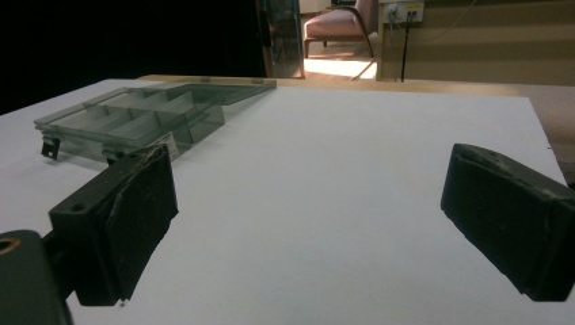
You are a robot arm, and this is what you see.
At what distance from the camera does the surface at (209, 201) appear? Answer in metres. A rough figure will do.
roughly 0.25 metres

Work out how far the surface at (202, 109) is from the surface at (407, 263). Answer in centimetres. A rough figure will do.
roughly 26 centimetres

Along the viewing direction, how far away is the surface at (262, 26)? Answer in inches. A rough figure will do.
roughly 64 inches

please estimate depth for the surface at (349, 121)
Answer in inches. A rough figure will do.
roughly 13 inches

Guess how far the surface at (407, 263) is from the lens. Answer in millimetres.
roughly 174 millimetres

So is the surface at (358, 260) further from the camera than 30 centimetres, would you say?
nope

